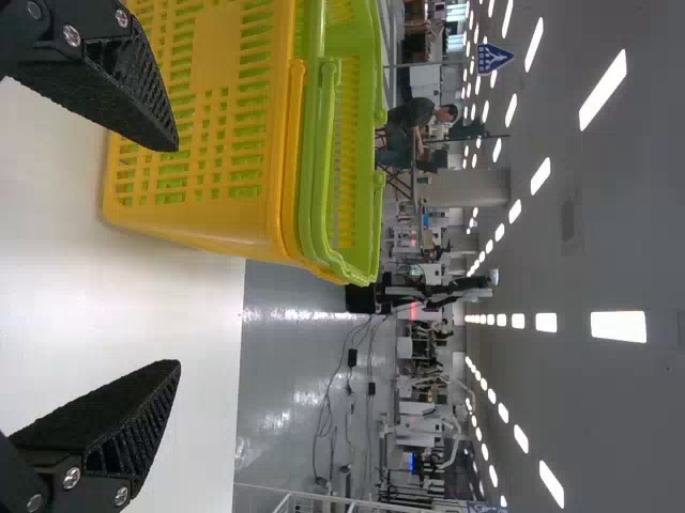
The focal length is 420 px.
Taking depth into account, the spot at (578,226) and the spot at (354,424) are 3.51 meters apart.
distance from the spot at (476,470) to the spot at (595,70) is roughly 6.82 meters
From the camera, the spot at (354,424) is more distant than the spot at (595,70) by 0.67 meters.
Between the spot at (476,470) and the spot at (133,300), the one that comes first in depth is the spot at (133,300).
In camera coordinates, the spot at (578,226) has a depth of 4.82 meters.
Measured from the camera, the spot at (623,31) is 3.83 meters away.
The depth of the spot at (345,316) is 4.55 meters.
